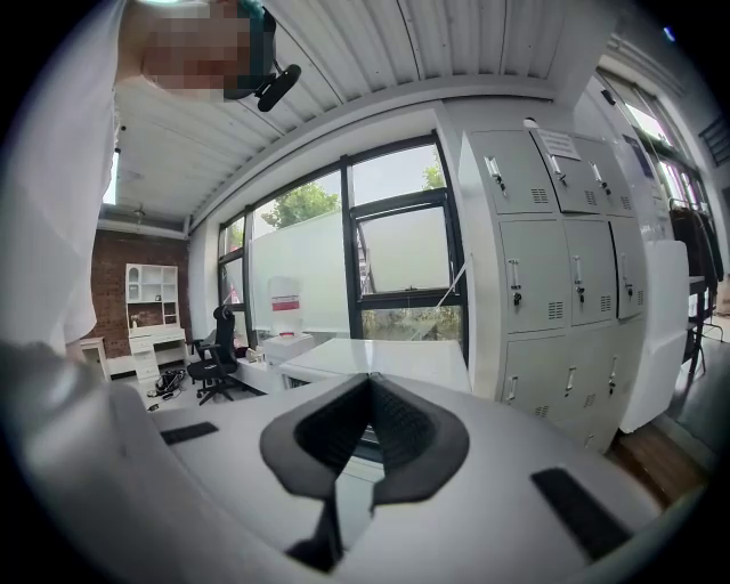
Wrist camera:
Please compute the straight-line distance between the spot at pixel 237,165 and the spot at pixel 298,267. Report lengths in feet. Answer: 5.6 ft
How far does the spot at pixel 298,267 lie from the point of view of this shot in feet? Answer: 6.3 ft
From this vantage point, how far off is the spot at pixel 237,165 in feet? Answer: 5.6 ft
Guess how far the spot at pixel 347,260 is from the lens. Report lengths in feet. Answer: 5.1 ft
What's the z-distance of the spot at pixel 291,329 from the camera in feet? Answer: 4.0 ft
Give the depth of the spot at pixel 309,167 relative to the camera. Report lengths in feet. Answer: 5.6 ft
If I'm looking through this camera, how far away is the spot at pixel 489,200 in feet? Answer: 1.8 ft
